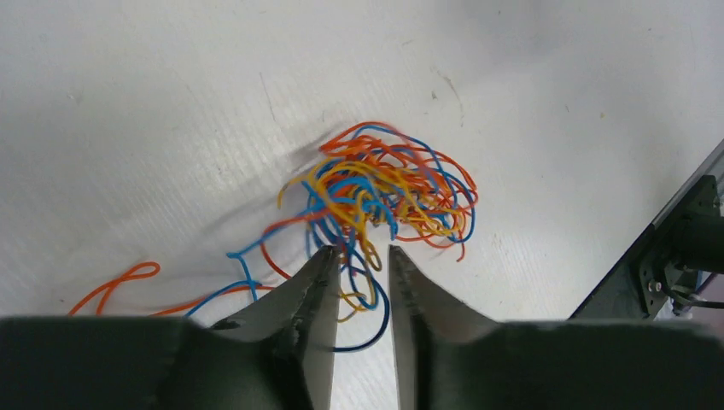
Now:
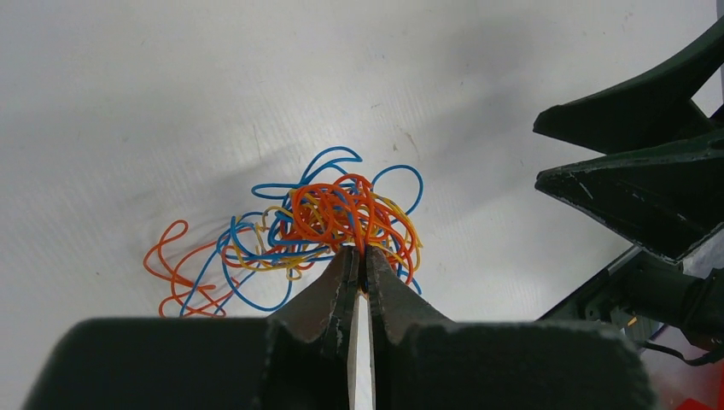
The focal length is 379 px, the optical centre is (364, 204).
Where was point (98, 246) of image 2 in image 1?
[57, 262]
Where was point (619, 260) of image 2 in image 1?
[663, 211]
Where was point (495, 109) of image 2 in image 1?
[536, 45]
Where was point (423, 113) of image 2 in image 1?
[461, 51]
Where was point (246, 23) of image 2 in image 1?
out of view
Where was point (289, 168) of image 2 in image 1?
[312, 130]
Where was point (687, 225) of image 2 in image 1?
moved
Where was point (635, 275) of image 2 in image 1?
[682, 226]
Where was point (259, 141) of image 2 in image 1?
[268, 95]
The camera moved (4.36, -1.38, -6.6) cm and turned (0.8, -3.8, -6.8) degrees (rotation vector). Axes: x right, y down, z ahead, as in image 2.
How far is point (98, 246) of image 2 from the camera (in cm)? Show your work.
In image 1: (57, 262)
Lens distortion: small
Corrected for the turn = (57, 262) rotated by (-0.8, 3.8, 6.8) degrees = (91, 231)
Disparity in y = 231 − 246 = -15 px
Pixels from centre = 231 − 204 = 27 px
Depth = (focal length × move down − pixels from centre × move ahead) / disparity = (379 × (-1.38) − 27 × (-6.6)) / (-15) = (-523.02 − (-178.2)) / (-15) = -344.82 / (-15) = 23.0 cm
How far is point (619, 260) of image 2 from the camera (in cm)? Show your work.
In image 1: (663, 211)
Lens distortion: too large to triangulate
Estimated depth ≈ 45.5 cm
